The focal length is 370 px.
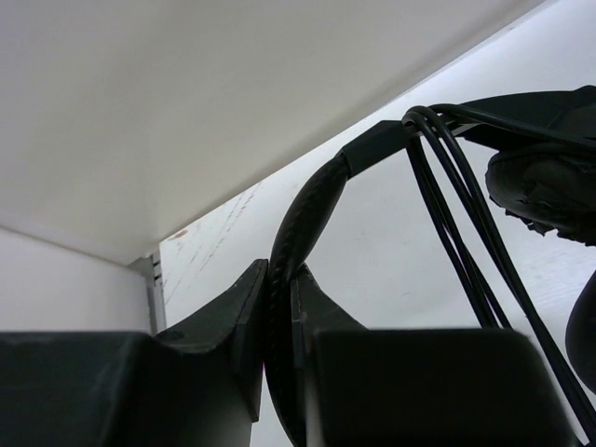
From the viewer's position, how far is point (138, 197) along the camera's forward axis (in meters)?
0.59

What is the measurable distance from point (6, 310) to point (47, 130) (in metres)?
0.27

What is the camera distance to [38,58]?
372mm

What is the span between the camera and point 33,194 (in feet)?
1.68

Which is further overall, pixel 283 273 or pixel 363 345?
pixel 283 273

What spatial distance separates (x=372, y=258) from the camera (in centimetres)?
48.3

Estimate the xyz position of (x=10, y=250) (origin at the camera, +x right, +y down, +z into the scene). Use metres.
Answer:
(-0.449, 0.034, 0.558)

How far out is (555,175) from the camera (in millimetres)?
135

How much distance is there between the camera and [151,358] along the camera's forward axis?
0.118ft

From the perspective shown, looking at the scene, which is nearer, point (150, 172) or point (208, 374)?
point (208, 374)

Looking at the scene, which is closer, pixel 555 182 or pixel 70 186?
pixel 555 182

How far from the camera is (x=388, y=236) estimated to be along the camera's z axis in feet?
1.58

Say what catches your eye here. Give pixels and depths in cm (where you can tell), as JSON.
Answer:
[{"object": "padded headband", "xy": [312, 209], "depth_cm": 12.2}, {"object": "earcup", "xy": [545, 191], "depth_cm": 13.9}, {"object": "thin black cable", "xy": [450, 221]}]

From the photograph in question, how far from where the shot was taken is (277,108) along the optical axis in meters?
0.52

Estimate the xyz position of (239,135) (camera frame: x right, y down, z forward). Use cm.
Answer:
(-9.1, -13.9, 54.3)

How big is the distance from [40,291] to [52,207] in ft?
0.46

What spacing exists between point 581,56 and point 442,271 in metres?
0.31

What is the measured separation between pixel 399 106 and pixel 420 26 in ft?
0.35
